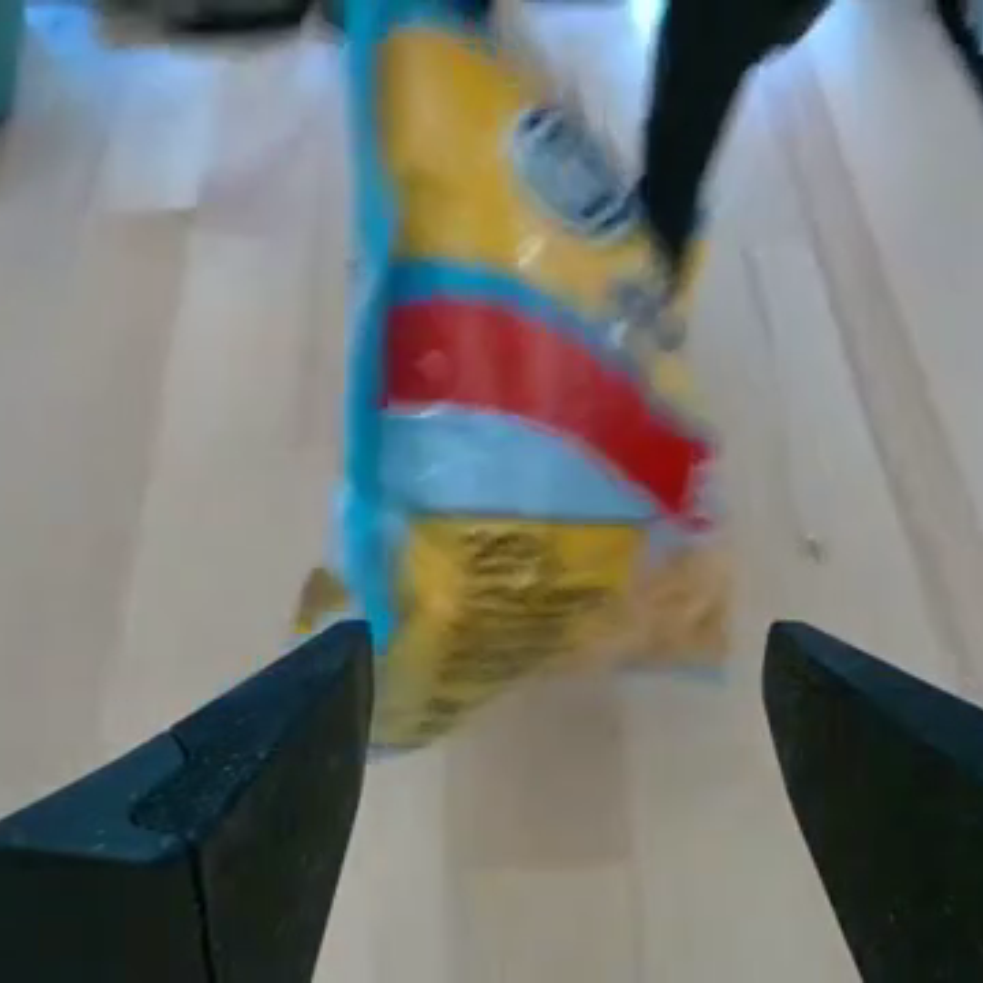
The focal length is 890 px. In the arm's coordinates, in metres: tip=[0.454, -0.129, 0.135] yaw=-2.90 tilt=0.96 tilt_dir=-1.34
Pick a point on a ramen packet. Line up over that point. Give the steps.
Ramen packet: pixel (525, 563)
Where the gripper would land: (520, 889)
Gap right in the image ≈ -0.003 m
Gap up in the image ≈ 0.016 m
Image right, in the arm's axes = (cos(yaw), sin(yaw)) = (cos(-2.90), sin(-2.90)) = (-0.971, -0.239)
Image up, in the arm's axes = (-sin(yaw), cos(yaw)) = (0.239, -0.971)
Move = gap right * image right + gap up * image up = -0.003 * (-0.971, -0.239) + 0.016 * (0.239, -0.971) = (0.007, -0.015) m
Goal = tip + move = (0.454, -0.129) + (0.007, -0.015) = (0.461, -0.144) m
Distance to move = sqrt(0.007^2 + (-0.015)^2) = 0.017 m
Lined up before the move (within 0.02 m)? 0.017 < 0.02, so yes
